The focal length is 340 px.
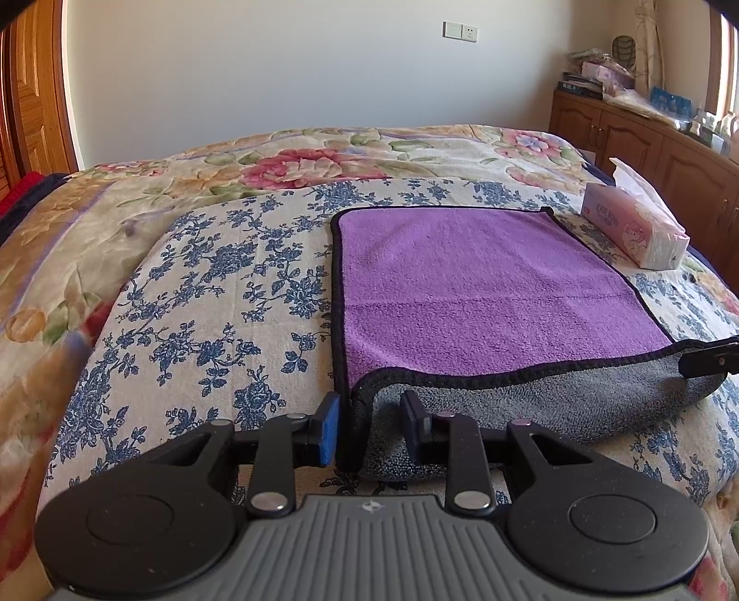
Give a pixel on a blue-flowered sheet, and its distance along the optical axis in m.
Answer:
[217, 296], 0.257 m

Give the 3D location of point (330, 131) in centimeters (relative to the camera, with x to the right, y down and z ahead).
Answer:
(-10.5, -46.3, 75.1)

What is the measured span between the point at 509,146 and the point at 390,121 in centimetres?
85.4

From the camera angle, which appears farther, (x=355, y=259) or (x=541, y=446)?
(x=355, y=259)

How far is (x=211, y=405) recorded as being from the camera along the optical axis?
0.582 feet

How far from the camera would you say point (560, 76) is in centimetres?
130.0

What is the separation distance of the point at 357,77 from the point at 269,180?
3.655ft

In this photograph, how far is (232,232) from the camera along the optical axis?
350 mm

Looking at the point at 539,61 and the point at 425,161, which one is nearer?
the point at 425,161

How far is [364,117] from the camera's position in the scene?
139.6 cm

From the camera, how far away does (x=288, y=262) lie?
0.30 metres

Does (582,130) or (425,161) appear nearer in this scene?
(425,161)

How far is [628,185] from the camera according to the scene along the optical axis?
1.160 ft

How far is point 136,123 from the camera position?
1.14m

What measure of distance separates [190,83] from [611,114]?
6.157 feet

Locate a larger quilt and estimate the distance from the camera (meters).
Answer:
[300,157], 0.632 meters

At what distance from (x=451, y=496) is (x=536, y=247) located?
0.33 m

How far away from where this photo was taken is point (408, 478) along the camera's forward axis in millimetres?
138

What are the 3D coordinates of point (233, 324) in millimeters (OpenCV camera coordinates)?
(-99, 3, 231)
